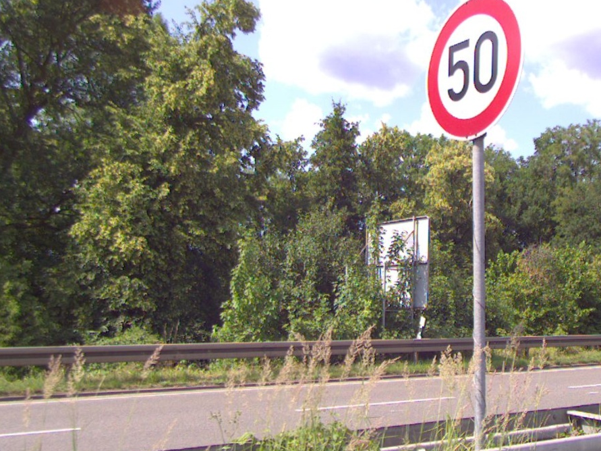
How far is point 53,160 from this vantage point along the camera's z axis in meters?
23.6

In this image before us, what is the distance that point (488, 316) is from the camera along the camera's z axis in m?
21.3

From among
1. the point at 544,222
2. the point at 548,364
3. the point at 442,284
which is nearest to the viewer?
the point at 548,364

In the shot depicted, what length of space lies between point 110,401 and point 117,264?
9847 mm

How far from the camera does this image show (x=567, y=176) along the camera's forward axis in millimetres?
59909

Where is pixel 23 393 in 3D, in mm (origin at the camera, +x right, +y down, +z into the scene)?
(-4610, 2706, 11306)

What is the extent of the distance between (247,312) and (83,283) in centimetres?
741

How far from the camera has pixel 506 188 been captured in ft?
195

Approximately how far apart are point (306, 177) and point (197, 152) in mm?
24126

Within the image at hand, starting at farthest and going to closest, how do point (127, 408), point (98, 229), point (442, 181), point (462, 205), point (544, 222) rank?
1. point (544, 222)
2. point (462, 205)
3. point (442, 181)
4. point (98, 229)
5. point (127, 408)

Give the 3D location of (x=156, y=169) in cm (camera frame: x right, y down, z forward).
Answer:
(-435, -161, 2113)

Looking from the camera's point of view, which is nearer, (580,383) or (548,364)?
(580,383)

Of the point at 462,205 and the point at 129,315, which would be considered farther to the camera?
the point at 462,205

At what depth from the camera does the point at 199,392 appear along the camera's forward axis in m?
11.2

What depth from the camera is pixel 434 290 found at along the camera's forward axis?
20.7 m

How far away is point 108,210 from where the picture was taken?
19752 mm

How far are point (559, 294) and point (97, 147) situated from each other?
17.0m

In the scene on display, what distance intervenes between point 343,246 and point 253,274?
2.72m

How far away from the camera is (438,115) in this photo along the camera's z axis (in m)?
3.90

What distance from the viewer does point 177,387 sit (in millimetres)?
12252

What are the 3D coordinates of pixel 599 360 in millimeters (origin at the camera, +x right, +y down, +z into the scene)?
(8261, 3557, 17454)

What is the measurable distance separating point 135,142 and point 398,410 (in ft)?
49.2

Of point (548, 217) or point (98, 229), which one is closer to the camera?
point (98, 229)
